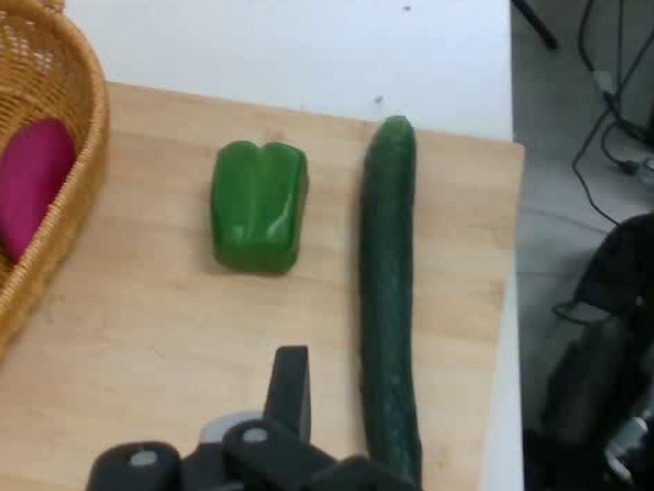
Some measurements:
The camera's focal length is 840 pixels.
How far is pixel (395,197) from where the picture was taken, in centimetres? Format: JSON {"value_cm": 58.8}
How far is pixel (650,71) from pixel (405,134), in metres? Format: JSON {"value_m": 1.024}
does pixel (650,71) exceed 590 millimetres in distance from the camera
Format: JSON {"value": true}
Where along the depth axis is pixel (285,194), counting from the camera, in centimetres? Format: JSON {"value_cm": 56.4}
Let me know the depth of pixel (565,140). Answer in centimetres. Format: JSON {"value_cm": 141.8}
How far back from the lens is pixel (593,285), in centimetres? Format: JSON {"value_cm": 110.0}
